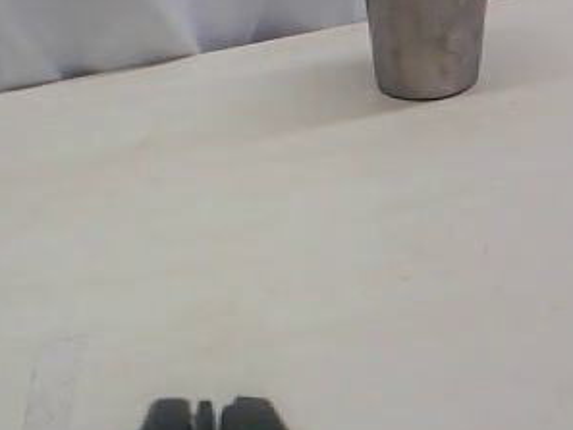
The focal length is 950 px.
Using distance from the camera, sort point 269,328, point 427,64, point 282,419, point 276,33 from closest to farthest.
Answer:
point 282,419, point 269,328, point 427,64, point 276,33

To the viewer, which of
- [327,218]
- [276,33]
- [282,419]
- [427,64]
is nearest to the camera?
[282,419]

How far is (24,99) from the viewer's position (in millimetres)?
642

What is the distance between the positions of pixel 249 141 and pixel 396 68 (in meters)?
0.097

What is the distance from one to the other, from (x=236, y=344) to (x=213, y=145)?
183 millimetres

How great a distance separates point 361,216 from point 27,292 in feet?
0.549

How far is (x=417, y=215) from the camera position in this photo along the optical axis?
469mm

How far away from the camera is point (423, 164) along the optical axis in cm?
50.9

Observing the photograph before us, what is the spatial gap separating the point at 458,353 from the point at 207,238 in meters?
0.148

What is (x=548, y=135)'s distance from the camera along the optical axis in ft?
1.705

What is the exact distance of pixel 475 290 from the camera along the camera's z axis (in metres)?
0.415

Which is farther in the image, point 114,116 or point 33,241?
point 114,116

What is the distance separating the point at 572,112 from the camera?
537 mm

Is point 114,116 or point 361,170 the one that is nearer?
point 361,170

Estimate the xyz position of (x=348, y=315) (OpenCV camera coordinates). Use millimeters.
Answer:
(27, 43, 409)

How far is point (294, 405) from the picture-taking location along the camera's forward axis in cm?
36.6

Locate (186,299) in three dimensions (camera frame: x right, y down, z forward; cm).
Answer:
(-4.6, 3.9, 43.1)

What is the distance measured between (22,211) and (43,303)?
92 millimetres

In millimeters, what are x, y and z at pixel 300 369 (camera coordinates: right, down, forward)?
(5, 63, 384)

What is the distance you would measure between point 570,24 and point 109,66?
307 millimetres

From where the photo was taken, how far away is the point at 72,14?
632 mm

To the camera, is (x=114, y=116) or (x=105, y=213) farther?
(x=114, y=116)

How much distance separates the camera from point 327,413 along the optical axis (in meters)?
0.361
